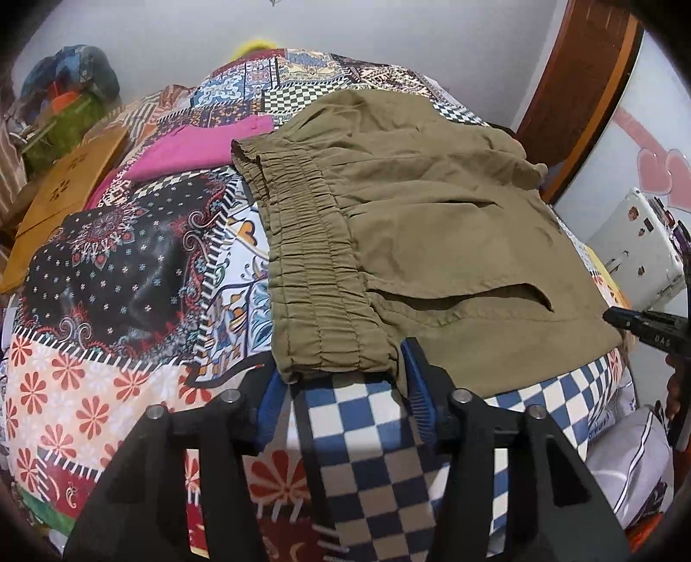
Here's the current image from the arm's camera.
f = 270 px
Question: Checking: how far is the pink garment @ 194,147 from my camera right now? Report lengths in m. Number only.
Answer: 0.327

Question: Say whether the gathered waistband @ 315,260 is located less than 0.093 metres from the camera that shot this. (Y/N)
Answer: N

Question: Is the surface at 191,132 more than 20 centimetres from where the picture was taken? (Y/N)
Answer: Y

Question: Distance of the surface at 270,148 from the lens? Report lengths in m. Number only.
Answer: 0.249

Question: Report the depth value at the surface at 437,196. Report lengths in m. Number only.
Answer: 0.209

